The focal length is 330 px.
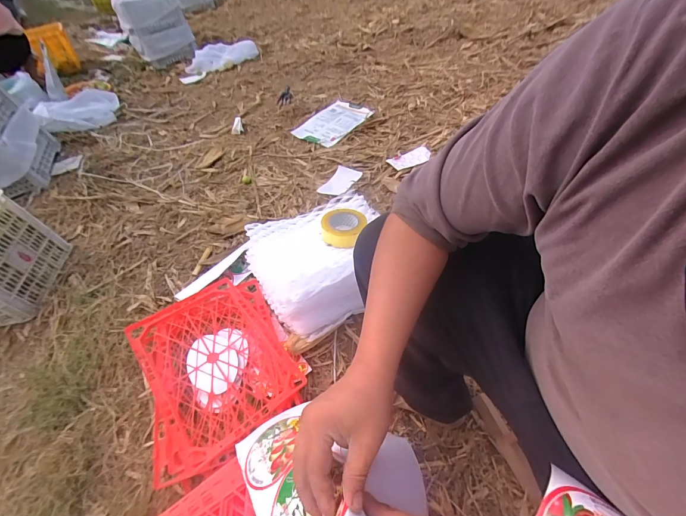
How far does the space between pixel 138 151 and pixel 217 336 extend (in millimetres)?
1179

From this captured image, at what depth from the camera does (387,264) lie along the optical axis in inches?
15.77

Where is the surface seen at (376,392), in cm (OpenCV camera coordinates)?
(3.5, 13.6, 33.2)

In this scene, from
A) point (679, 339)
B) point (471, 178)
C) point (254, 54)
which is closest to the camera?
point (679, 339)

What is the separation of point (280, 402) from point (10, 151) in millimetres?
1433

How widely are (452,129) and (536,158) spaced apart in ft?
4.629

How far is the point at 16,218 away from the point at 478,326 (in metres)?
1.297

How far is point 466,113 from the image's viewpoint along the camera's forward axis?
1.597 meters

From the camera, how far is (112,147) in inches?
61.53

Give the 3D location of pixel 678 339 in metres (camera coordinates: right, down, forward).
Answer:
(0.207, 0.050, 0.200)

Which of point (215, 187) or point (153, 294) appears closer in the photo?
point (153, 294)

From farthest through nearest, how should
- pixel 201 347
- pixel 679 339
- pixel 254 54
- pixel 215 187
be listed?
pixel 254 54 → pixel 215 187 → pixel 201 347 → pixel 679 339

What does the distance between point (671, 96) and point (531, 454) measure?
33.7 centimetres

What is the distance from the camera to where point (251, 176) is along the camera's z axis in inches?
55.22

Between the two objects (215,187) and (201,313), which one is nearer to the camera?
(201,313)

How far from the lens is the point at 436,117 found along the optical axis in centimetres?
162.0

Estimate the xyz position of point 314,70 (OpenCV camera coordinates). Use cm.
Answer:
(-16.1, -108.3, 193.2)

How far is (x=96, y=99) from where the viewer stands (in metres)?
1.689

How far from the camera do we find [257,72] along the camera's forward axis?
1919mm

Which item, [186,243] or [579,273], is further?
[186,243]

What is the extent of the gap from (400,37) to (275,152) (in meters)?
1.463

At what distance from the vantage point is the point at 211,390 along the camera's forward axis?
76.6 centimetres

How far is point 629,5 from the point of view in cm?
19.8
